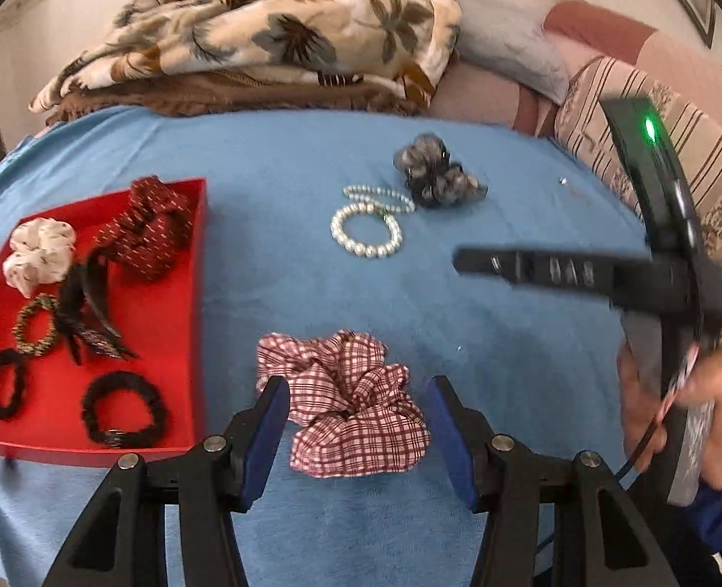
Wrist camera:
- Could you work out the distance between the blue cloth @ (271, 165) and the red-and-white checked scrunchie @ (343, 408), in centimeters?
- My estimate is 30.1 cm.
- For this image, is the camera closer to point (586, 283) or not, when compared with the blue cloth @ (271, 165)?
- Yep.
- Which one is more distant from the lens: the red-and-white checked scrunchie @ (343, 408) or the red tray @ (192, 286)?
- Farther: the red tray
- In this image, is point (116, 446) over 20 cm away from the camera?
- Nope.
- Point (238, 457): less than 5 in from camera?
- Yep.
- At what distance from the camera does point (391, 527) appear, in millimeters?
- Approximately 131 mm.
